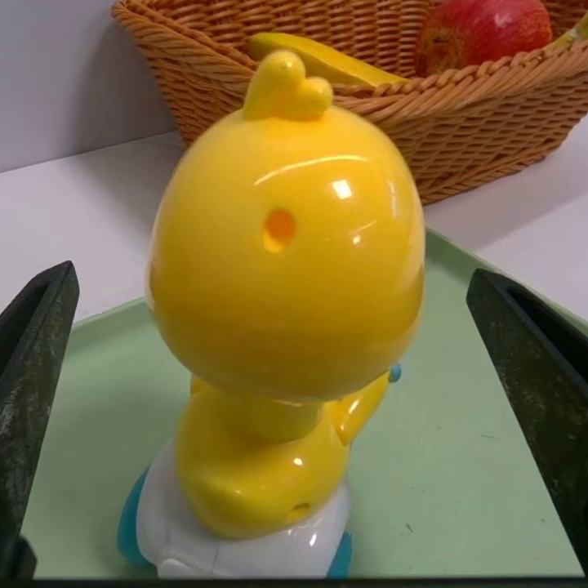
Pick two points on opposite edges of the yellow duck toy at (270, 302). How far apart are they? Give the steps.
Actual size: about 4.6 cm
Edge pixels: (152, 244), (394, 363)
Size in the image = sqrt((394 - 152)^2 + (363 - 244)^2) = 270 px
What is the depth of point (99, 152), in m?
0.339
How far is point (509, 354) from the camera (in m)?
0.105
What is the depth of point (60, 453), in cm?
16.7
